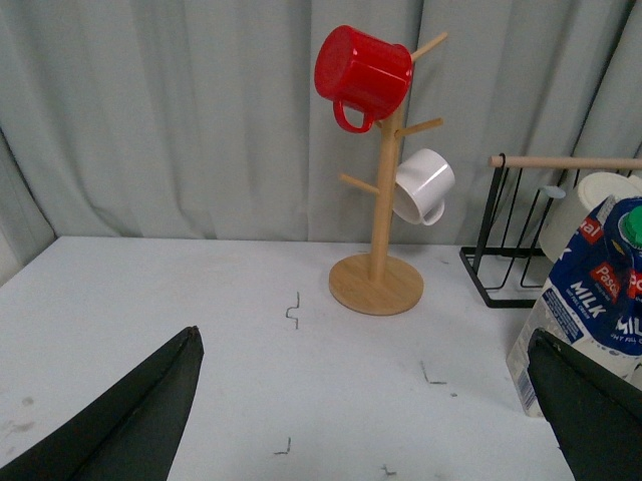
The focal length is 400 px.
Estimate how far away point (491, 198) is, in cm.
50.1
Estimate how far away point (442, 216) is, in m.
0.595
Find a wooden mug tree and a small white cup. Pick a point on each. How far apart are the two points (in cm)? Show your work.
Wooden mug tree: pixel (373, 283), depth ≈ 52.2 cm
Small white cup: pixel (424, 177), depth ≈ 46.5 cm
Difference across the image ≈ 13.8 cm
Depth difference = 52.2 - 46.5 = 5.7 cm
Straight-line distance = √(difference across the image² + depth difference²) = √(13.8² + 5.7²) = 14.9 cm
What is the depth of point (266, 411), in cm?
37.6
